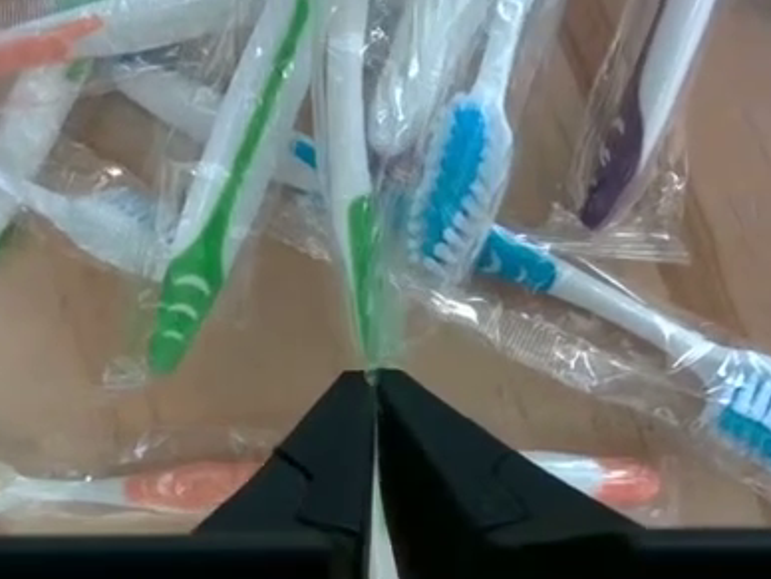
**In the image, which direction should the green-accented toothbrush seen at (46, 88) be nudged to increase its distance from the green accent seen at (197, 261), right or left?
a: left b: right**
a: left

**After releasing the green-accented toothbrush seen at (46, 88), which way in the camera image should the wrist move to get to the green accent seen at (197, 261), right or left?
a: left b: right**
b: right

